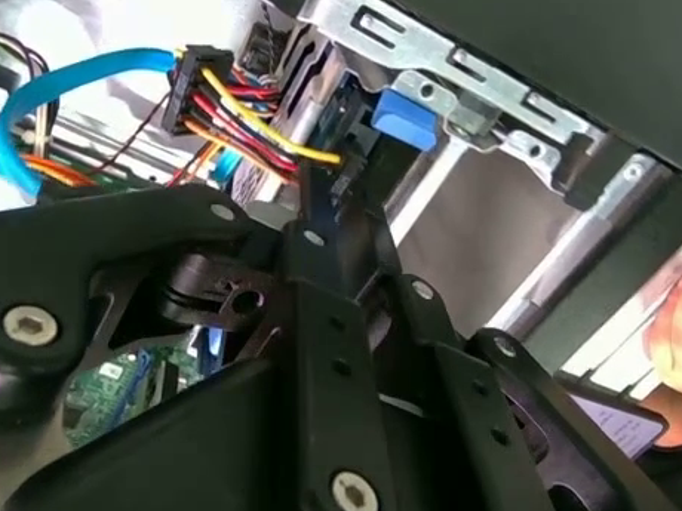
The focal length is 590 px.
Am I right that the spot at pixel (x=230, y=276) is closer to the camera than the spot at pixel (x=359, y=197), or not? True or false?
=> true
Compute the depth of the spot at pixel (x=439, y=55) in camera coordinates. (in centimetres)
=> 13.5
How far back from the lens is the spot at pixel (x=589, y=240)? (in centimetres)
=> 16.8
I want to know how far the spot at pixel (x=547, y=304) is from the camera. (in centimetres)
=> 17.6
Has the spot at pixel (x=132, y=359) got more than 20 cm of space between it and the camera? True or false?
=> true
How far from the camera would you say the spot at pixel (x=610, y=382) is? (in centimetres)
=> 45.2
